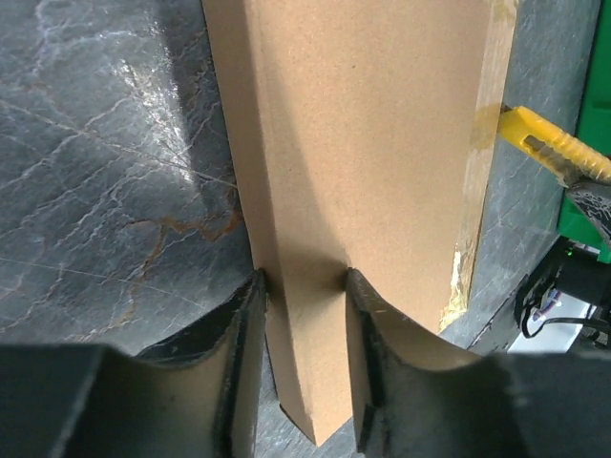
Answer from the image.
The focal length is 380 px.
(1) Tell me how far into the scene the surface at 150,106 sits, measured from the camera. Measure in cm.
Solution: 10.8 cm
(2) Measure the surface at 256,93 to the surface at 212,101, straight line. Measure in cm.
Solution: 2.5 cm
(3) Could you check which is nearer to the camera, the surface at 528,321 or the surface at 256,93?
Solution: The surface at 256,93
(4) depth from camera for the surface at 430,164
Measure in cm.
Solution: 16.4 cm
(5) Tell me the distance between the camera and the surface at 212,101. Measure in cm.
Solution: 12.0 cm
(6) distance from the surface at 513,311 to the surface at 430,164 in cm?
Solution: 36.7 cm
(7) Please report the distance between the lens and the surface at 513,311. Measure in cm.
Solution: 45.0 cm
